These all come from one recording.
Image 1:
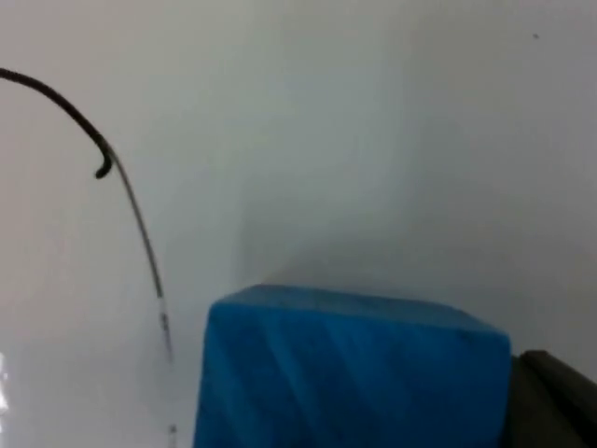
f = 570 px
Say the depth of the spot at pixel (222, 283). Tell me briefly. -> The spot at pixel (222, 283) sits 14.8 cm from the camera.
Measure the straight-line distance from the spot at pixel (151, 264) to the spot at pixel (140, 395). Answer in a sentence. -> A straight line from the spot at pixel (151, 264) to the spot at pixel (140, 395) would be 3.4 cm long.
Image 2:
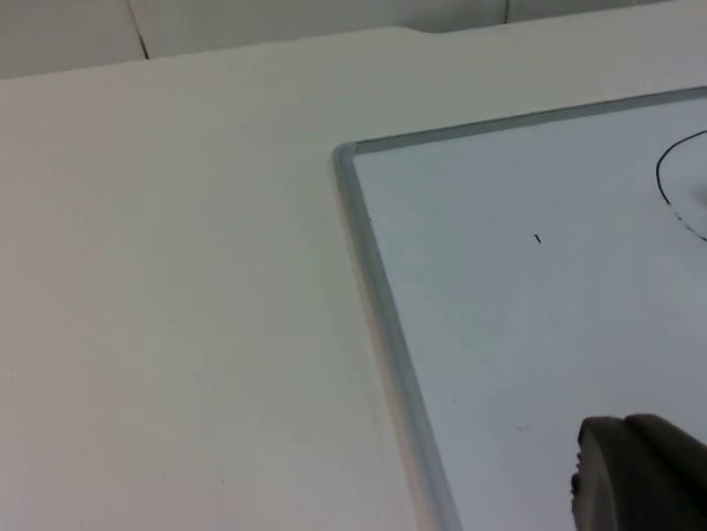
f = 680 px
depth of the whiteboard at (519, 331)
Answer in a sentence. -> The distance from the camera to the whiteboard at (519, 331) is 47.2 cm.
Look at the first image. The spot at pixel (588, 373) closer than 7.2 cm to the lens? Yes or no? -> no
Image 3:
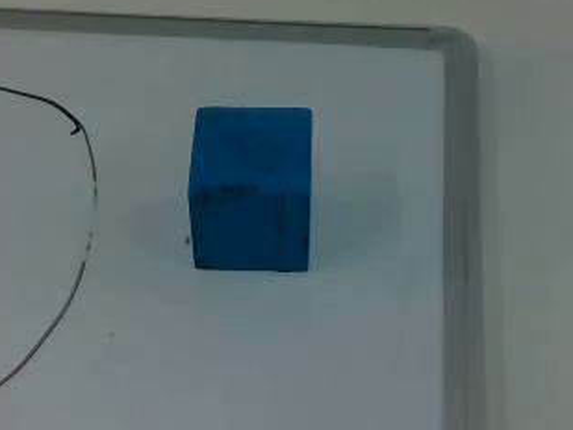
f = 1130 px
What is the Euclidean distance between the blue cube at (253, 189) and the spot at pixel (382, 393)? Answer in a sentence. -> In the real scene, the blue cube at (253, 189) and the spot at pixel (382, 393) are separated by 9.4 cm, point to point.
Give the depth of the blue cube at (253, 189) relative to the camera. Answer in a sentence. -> From the lens, the blue cube at (253, 189) is about 43.9 cm away.
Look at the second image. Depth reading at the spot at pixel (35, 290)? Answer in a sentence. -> Along the camera's viewing axis, the spot at pixel (35, 290) is 51.4 cm out.
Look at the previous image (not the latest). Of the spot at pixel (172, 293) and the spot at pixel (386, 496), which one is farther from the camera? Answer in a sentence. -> Of the two, the spot at pixel (386, 496) and the spot at pixel (172, 293), the farther is the spot at pixel (172, 293).
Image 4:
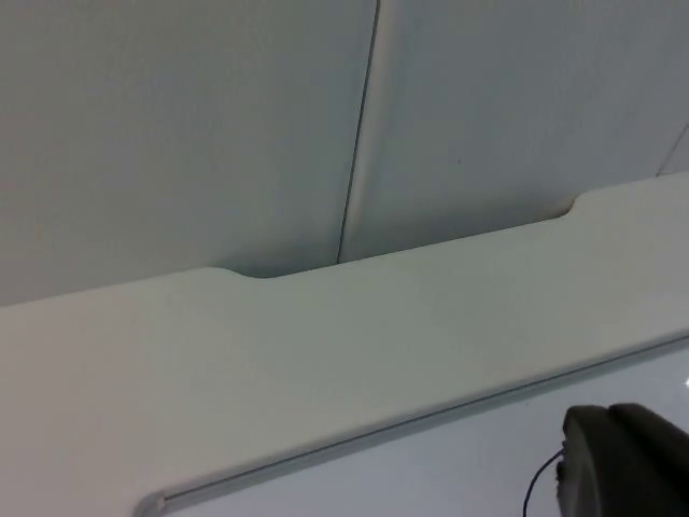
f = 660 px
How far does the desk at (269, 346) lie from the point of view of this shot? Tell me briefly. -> The desk at (269, 346) sits 56.2 cm from the camera.
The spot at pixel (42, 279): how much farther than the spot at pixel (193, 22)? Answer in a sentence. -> Depth-wise, the spot at pixel (42, 279) exceeds the spot at pixel (193, 22) by 11.5 cm.
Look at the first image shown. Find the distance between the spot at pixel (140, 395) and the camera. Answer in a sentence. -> Measured from the camera, the spot at pixel (140, 395) is 14.9 cm away.
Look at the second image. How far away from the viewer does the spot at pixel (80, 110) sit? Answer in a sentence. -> The scene depth at the spot at pixel (80, 110) is 66.3 cm.
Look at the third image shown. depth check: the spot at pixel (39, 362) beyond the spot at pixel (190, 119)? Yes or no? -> no
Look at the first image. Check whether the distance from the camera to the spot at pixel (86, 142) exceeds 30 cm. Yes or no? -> no
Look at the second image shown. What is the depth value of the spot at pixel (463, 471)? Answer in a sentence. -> The estimated depth of the spot at pixel (463, 471) from the camera is 40.8 cm.
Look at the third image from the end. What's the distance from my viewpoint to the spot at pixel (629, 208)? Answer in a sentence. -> The picture puts the spot at pixel (629, 208) at a depth of 54.6 cm.
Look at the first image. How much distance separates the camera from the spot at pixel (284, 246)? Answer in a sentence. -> The spot at pixel (284, 246) appears at a camera distance of 14.7 cm.
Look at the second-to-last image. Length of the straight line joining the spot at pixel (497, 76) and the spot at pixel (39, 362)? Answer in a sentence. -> The spot at pixel (497, 76) and the spot at pixel (39, 362) are 26.6 cm apart.
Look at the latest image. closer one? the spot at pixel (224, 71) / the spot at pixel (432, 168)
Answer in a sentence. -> In the comparison between the spot at pixel (224, 71) and the spot at pixel (432, 168), the closer to the camera is the spot at pixel (224, 71).
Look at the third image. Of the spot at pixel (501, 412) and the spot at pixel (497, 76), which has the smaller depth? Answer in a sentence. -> Of the two, the spot at pixel (501, 412) and the spot at pixel (497, 76), the one nearest the camera is the spot at pixel (501, 412).
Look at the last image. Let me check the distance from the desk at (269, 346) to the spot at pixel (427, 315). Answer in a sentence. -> The straight-line distance between the desk at (269, 346) and the spot at pixel (427, 315) is 14.9 cm.
